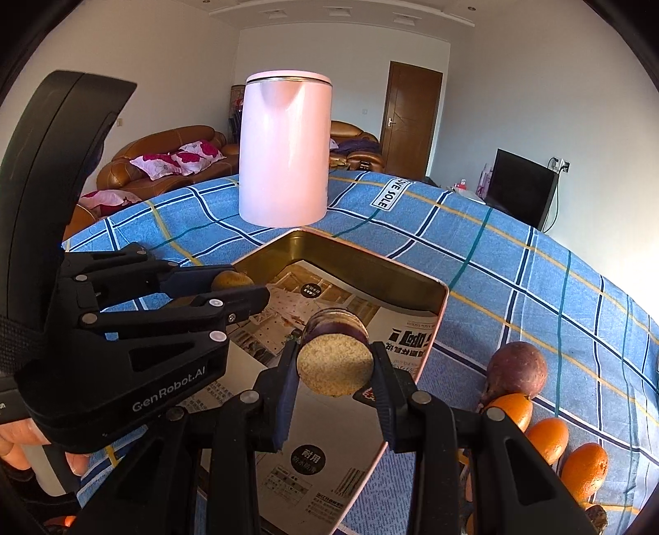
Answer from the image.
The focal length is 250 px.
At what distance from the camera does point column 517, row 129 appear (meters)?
Roughly 1.39 meters.

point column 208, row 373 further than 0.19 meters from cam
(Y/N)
N

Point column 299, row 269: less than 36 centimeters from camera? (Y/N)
Y

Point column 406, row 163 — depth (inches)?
Somewhere near 151 inches.

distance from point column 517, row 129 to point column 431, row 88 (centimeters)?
approx 246 centimeters

